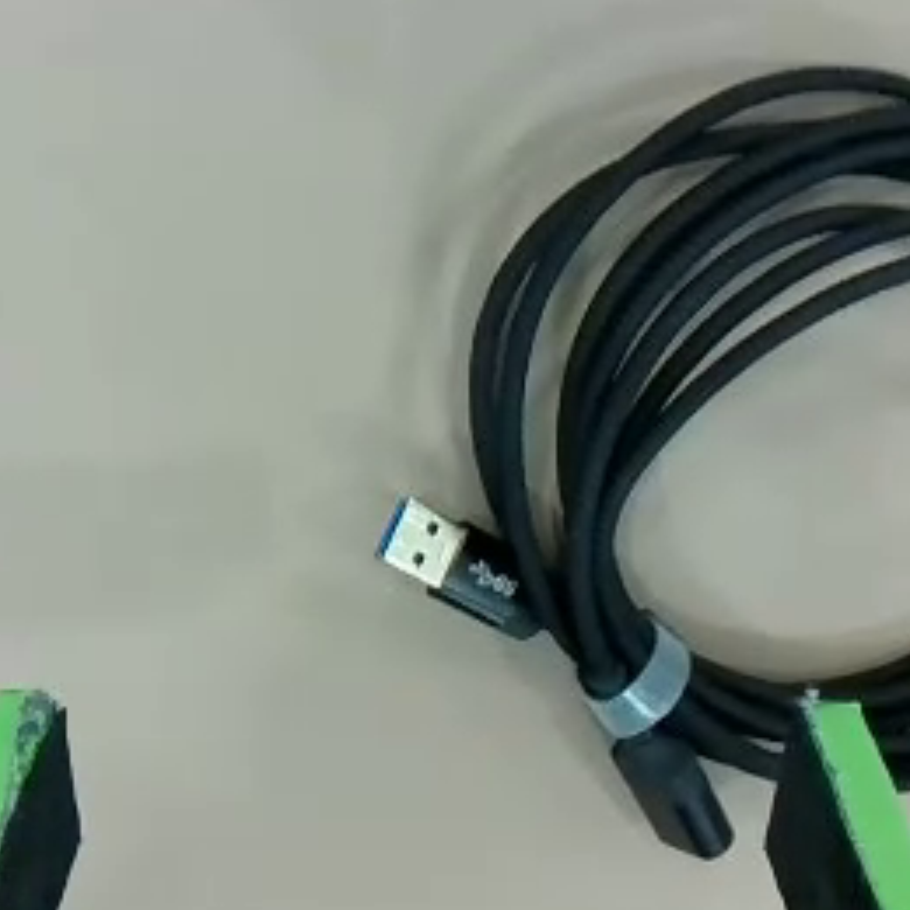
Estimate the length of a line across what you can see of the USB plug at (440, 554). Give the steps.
Real size: about 2.6 cm
Opposite edges: (389, 526), (515, 596)
Size in the image = sqrt((515 - 389)^2 + (596 - 526)^2) = 144 px
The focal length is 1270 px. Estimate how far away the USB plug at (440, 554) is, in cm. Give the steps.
Distance from the camera = focal length * real size / size in the image = 1270 * 2.6 / 144 = 22.9 cm
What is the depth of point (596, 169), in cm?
21.1
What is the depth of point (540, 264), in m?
0.203
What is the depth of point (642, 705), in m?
0.218
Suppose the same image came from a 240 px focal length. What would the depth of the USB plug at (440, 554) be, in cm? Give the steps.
Distance from the camera = focal length * real size / size in the image = 240 * 2.6 / 144 = 4.3 cm
